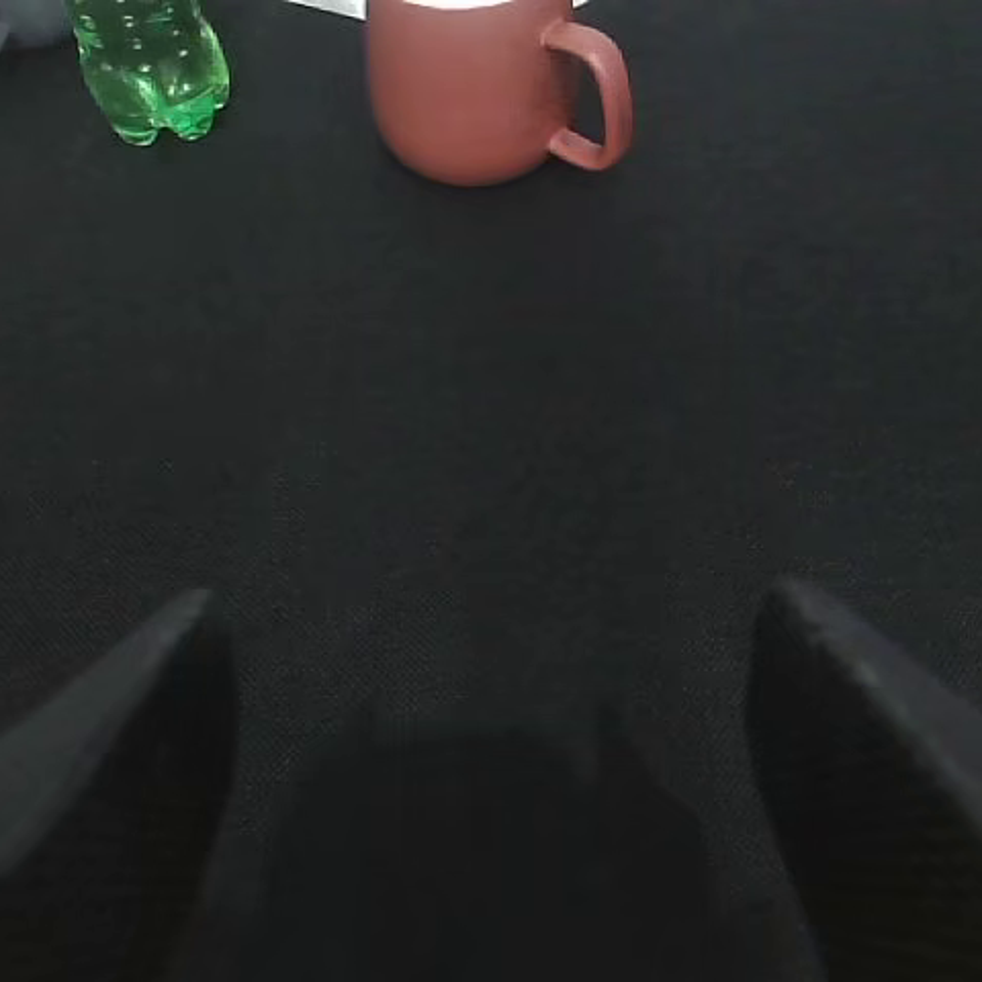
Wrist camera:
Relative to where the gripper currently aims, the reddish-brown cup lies 0 cm left and 5 cm up.
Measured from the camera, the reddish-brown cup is 30 cm away.
